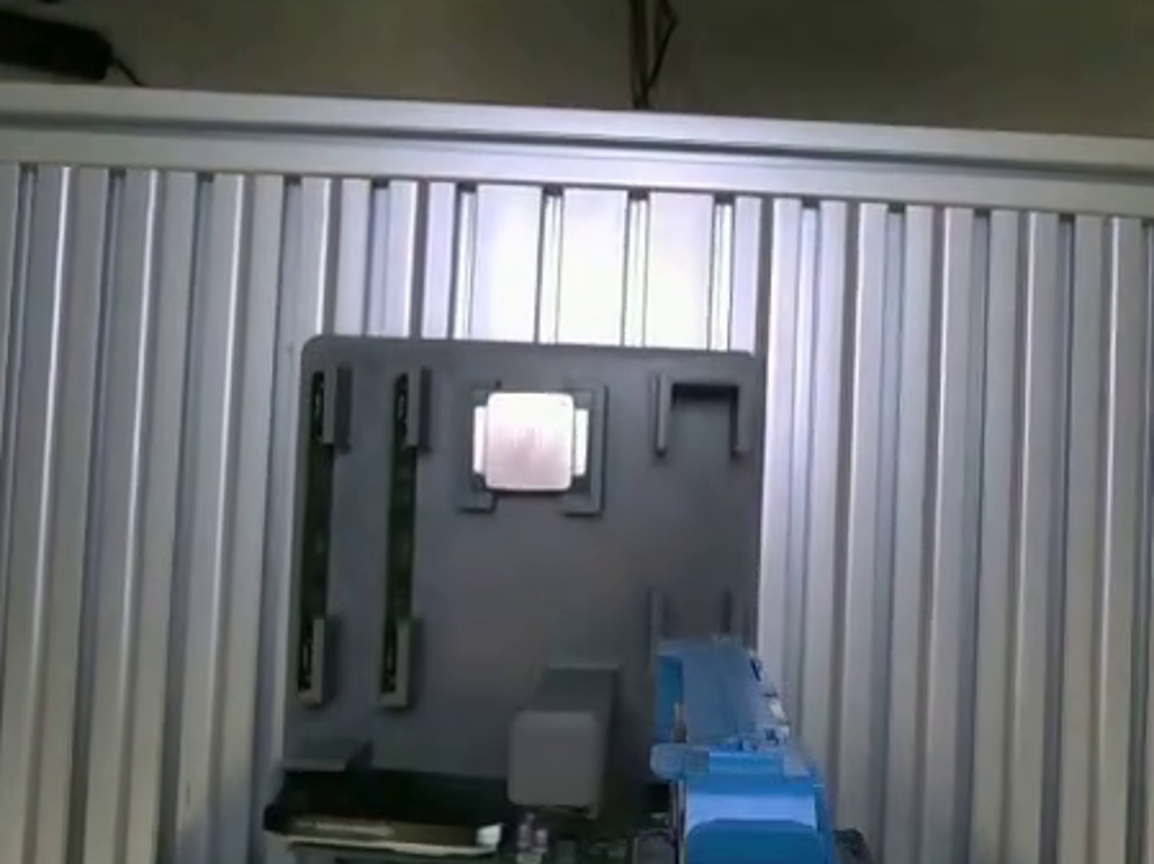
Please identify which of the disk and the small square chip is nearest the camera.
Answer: The disk
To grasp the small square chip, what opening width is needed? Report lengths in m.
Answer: 0.050 m
